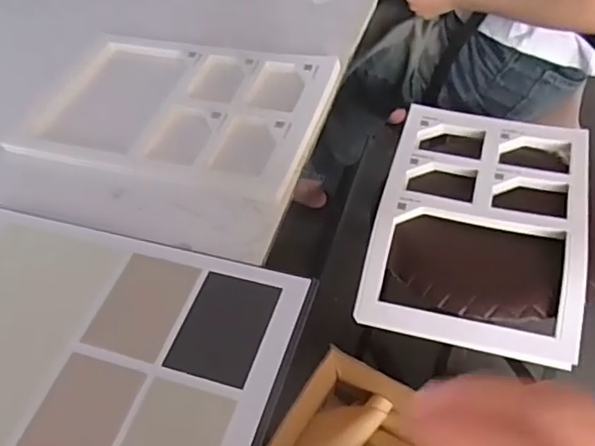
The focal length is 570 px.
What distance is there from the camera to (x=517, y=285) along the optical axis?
2.311 feet

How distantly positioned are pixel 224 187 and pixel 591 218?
1.543 ft

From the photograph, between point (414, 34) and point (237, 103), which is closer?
point (237, 103)

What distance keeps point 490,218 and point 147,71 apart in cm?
50.8

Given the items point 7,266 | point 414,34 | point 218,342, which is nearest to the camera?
point 7,266

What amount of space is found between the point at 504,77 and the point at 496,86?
0.02 metres

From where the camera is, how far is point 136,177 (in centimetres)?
67.4

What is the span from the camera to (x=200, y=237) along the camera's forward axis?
0.64 m

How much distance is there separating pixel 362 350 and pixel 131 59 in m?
0.75

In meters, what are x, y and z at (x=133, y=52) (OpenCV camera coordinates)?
(-0.237, -0.246, 0.817)

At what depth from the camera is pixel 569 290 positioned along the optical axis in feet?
2.23

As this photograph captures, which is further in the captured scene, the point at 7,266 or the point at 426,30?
the point at 426,30

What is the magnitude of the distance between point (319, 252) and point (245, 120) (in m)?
0.66

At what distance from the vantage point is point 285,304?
538mm

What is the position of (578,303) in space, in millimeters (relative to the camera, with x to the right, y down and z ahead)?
(329, 94, 669)

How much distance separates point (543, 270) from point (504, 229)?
0.235 feet

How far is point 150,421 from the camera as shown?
47.1 centimetres

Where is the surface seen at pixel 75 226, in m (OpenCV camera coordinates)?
(-0.233, 0.003, 0.588)

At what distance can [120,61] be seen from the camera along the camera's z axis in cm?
80.3

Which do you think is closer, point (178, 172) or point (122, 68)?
point (178, 172)

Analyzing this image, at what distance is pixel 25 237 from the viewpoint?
57.7cm

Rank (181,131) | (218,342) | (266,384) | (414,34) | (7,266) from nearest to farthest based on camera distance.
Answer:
1. (266,384)
2. (7,266)
3. (218,342)
4. (181,131)
5. (414,34)

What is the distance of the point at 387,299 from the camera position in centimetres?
72.9
